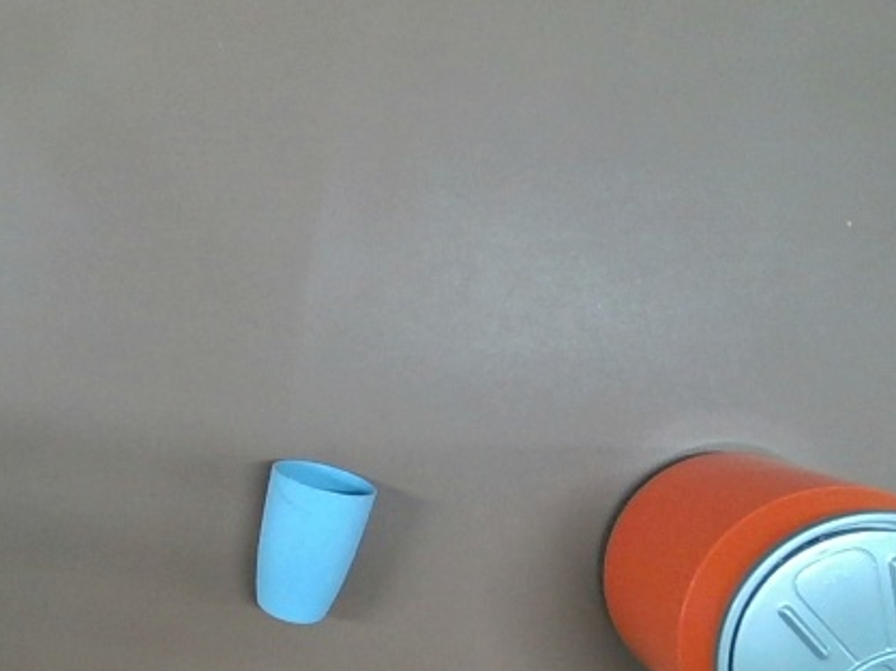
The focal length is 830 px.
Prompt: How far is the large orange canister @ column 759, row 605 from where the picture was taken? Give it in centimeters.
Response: ~44 centimeters

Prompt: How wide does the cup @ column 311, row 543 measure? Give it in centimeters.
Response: ~7 centimeters

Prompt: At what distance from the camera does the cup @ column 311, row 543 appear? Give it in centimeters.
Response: ~59 centimeters

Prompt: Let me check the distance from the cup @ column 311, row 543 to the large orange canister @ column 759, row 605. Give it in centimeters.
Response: ~29 centimeters

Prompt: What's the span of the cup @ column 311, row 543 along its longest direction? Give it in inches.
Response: ~5 inches

